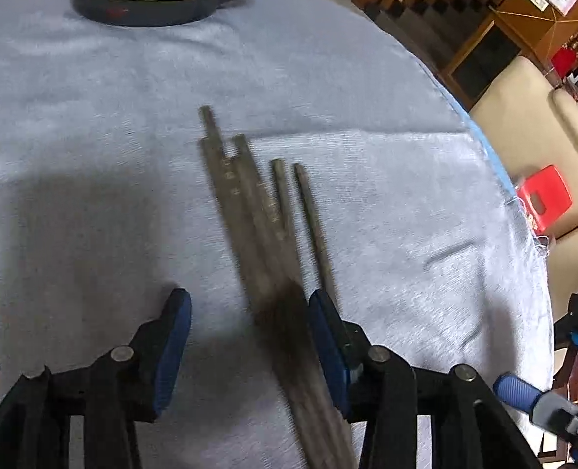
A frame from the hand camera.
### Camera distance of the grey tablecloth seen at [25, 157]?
Around 11.9 cm.

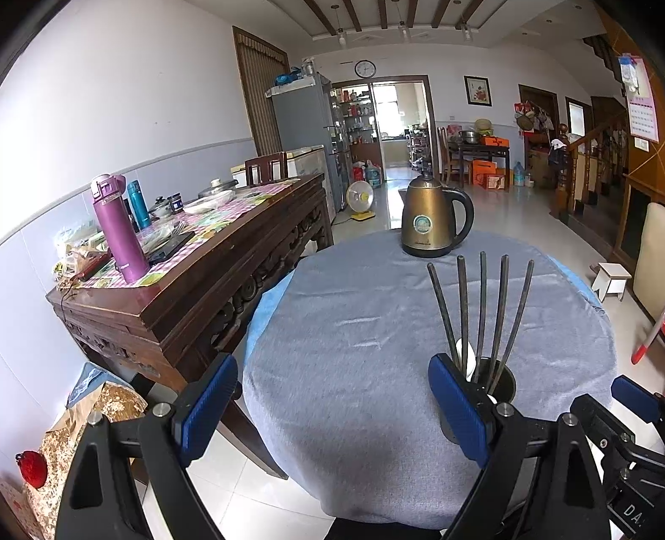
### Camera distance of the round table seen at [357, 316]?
Around 53.6 cm.

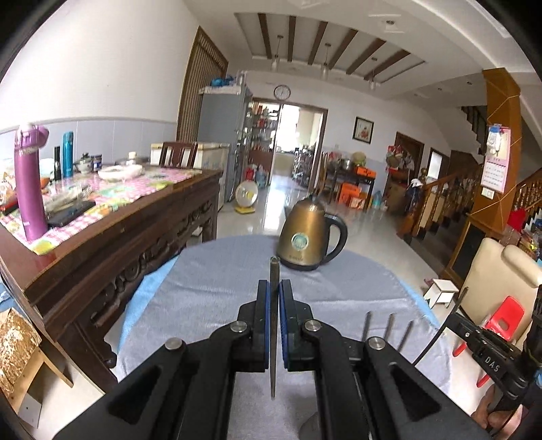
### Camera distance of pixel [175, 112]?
Around 204.6 cm.

